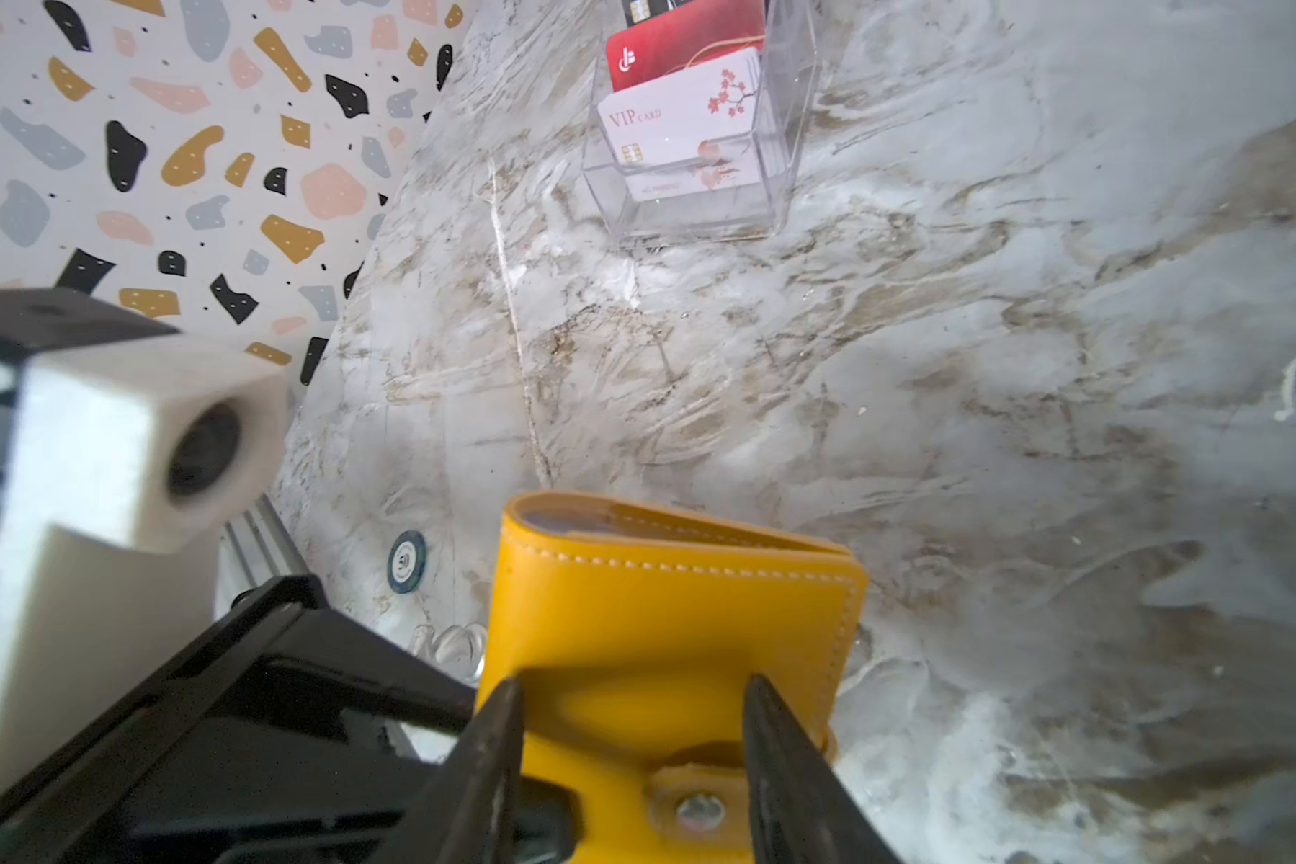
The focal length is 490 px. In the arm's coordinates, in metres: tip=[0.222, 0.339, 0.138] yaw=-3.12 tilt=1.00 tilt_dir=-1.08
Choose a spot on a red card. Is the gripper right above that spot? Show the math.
Red card: pixel (712, 27)
Where the gripper would land: (627, 703)
Error right in the image: about 0.012 m
Error up in the image: about 0.258 m
Image right, in the arm's axes = (cos(yaw), sin(yaw)) = (cos(-3.12), sin(-3.12)) = (-1.000, -0.022)
Image up, in the arm's axes = (-sin(yaw), cos(yaw)) = (0.022, -1.000)
Move = error right * image right + error up * image up = 0.012 * (-1.000, -0.022) + 0.258 * (0.022, -1.000) = (-0.006, -0.258) m
Target = tip + move = (0.222, 0.339) + (-0.006, -0.258) = (0.216, 0.081) m
Length of the move = sqrt((-0.006)^2 + (-0.258)^2) = 0.258 m
Lined up (within 0.02 m)? 0.258 >= 0.02, so no
